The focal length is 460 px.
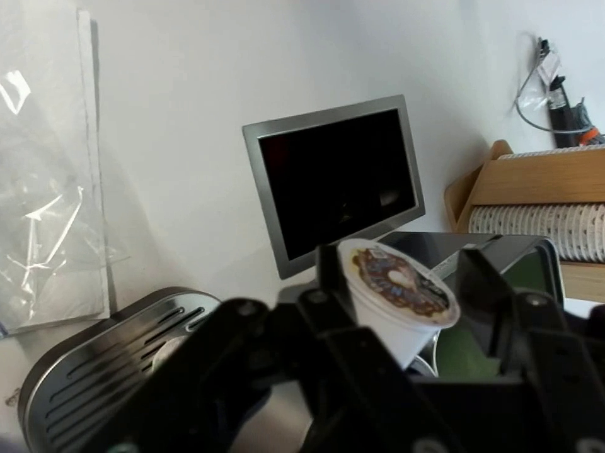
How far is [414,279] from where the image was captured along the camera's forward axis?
0.534 ft

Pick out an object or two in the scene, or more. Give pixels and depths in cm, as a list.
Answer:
- white coffee pod (399, 289): 15.3 cm

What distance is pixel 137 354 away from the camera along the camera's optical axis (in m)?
0.41

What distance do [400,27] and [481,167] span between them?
28.4cm

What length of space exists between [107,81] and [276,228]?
23.5 cm

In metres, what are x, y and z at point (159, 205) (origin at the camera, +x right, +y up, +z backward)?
(-0.143, 0.021, -0.465)

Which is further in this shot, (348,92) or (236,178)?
(348,92)

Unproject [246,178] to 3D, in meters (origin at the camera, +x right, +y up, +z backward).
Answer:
(-0.063, 0.055, -0.526)

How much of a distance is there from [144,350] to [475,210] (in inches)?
21.82

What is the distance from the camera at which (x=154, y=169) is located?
1.514 ft

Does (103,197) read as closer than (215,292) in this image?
Yes

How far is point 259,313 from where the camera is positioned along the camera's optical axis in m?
0.12

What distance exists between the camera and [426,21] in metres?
0.71

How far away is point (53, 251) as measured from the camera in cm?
40.6

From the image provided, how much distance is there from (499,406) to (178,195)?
1.404 ft

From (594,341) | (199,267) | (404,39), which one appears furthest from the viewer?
(404,39)

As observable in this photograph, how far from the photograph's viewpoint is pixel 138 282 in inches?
17.85

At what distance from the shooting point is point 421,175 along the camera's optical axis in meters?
0.71
